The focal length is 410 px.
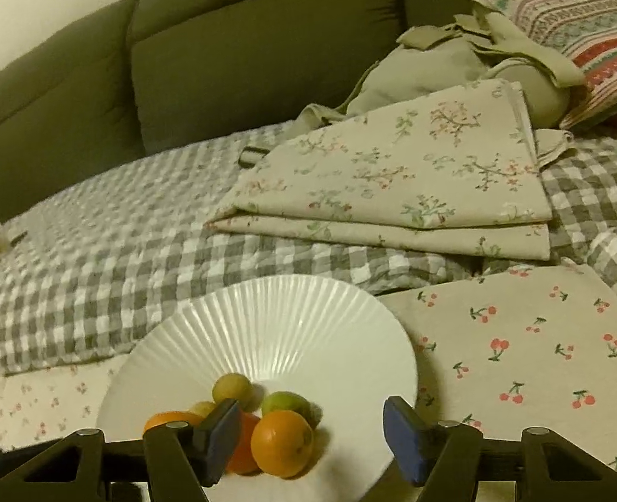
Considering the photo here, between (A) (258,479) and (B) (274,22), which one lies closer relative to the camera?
(A) (258,479)

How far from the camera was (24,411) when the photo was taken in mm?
323

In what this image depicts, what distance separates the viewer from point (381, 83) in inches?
20.96

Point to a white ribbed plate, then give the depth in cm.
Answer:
(291,324), 29.3 cm

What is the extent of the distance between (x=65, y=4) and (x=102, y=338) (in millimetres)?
1061

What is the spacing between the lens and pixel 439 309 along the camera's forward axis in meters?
0.272

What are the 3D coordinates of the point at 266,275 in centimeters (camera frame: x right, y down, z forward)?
(-3.5, 2.0, 33.4)

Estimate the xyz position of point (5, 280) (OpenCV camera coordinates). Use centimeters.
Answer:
(-40.2, 2.4, 43.3)

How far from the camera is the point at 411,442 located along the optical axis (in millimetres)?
92

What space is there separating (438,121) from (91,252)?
0.404 m

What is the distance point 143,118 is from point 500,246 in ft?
2.593

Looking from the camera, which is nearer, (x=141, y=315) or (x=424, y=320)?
(x=424, y=320)

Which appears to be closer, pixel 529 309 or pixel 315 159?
pixel 529 309

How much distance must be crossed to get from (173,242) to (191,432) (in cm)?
32.2

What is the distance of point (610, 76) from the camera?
0.313 m

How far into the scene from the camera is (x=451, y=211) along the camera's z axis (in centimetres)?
31.2

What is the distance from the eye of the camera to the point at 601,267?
0.246 m

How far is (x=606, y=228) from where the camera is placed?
283mm
